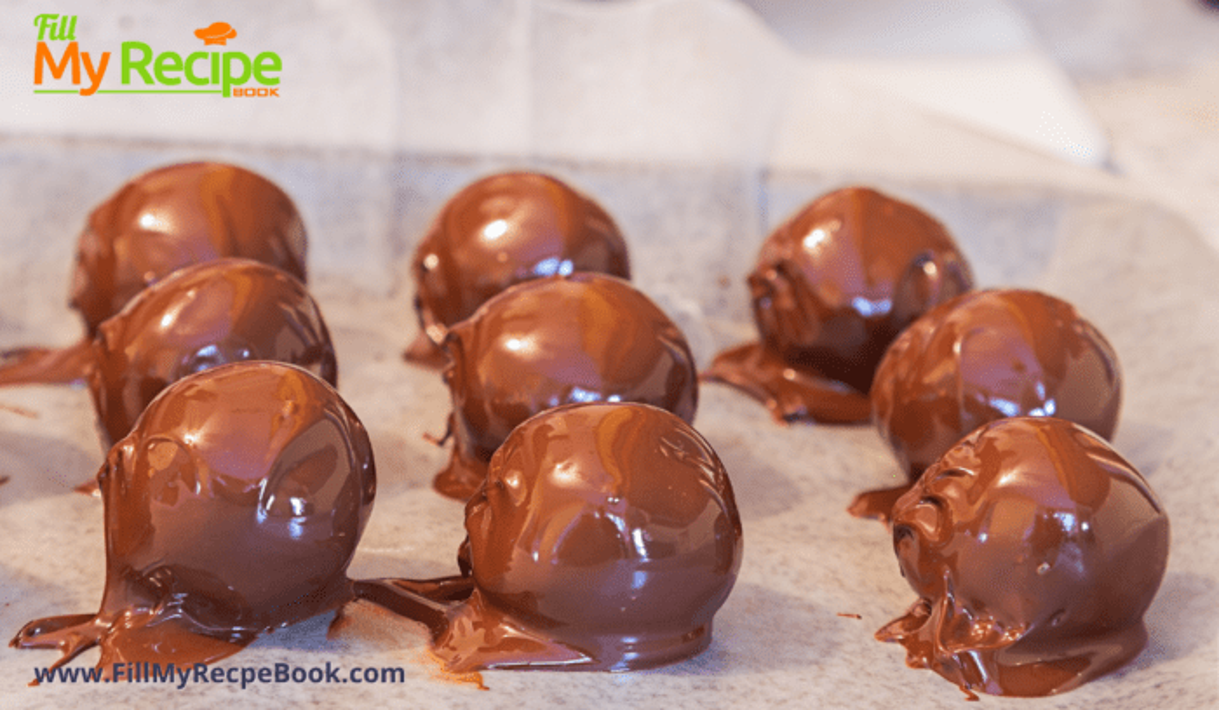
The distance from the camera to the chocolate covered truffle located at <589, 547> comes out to 0.24 metres.
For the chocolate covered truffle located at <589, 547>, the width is 0.03 metres.
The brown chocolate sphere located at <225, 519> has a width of 0.03 metres.
